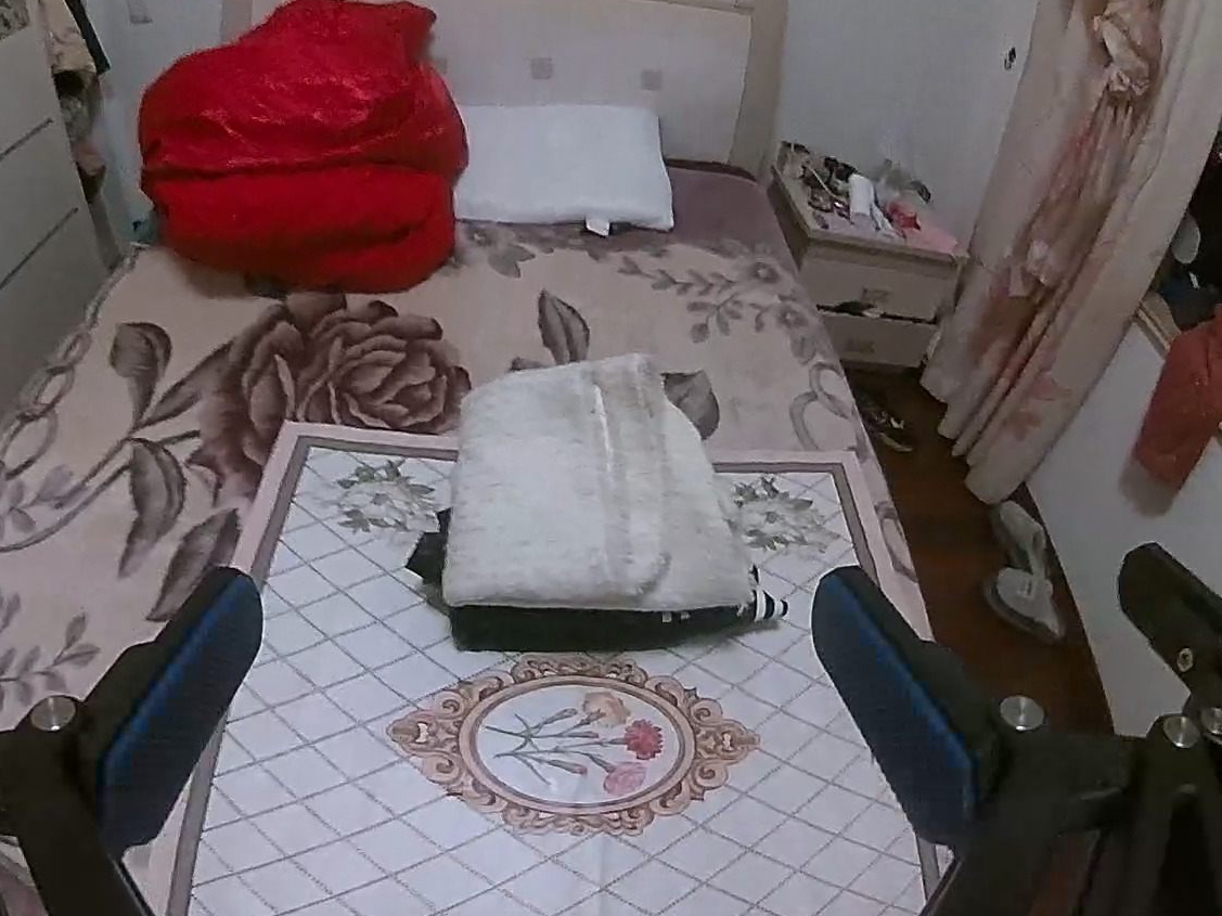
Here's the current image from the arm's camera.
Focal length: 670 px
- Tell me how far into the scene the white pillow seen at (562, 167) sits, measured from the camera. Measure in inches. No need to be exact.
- Somewhere near 54 in.
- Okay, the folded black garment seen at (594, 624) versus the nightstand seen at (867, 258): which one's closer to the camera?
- Should be the folded black garment.
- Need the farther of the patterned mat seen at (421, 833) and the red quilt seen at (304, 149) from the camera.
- The red quilt sits farther back.
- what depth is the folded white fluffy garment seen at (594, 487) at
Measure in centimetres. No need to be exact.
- About 67 cm from the camera.
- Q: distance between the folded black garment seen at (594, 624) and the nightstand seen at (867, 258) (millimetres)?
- roughly 1223 mm
